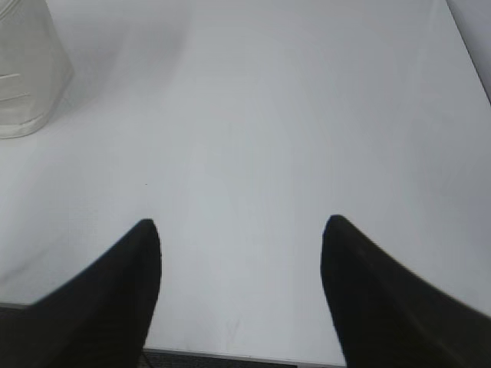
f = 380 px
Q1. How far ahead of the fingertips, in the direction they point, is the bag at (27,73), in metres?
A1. ~0.293 metres

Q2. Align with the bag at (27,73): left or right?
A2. Left

